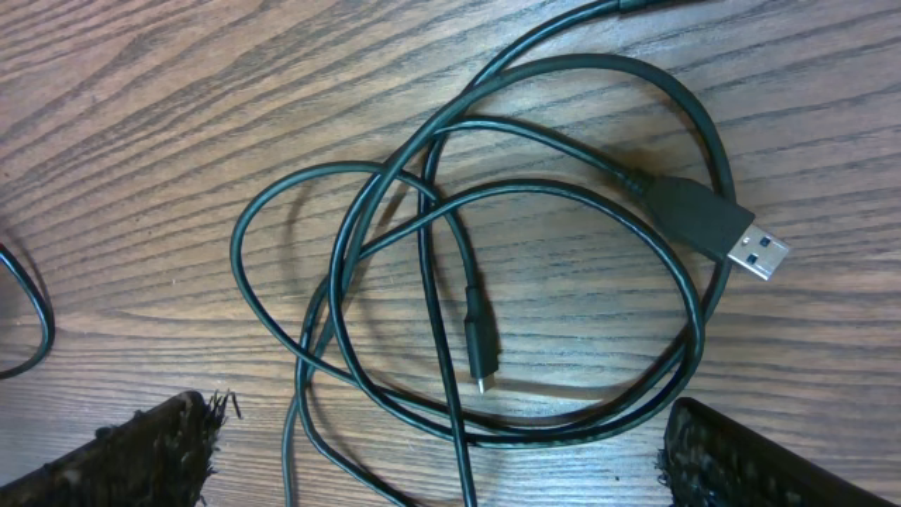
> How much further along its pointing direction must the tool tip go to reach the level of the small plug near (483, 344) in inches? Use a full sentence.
The along-axis distance from the fingertips to the small plug near (483, 344) works out to 2.8 in.
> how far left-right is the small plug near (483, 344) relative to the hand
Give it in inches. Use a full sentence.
To line the gripper up with the small plug near (483, 344), it needs to move 0.5 in to the right.
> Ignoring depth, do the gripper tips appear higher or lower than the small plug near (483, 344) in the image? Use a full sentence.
In the image, the gripper tips appear lower than the small plug near (483, 344).
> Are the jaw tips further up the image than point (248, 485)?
Yes.
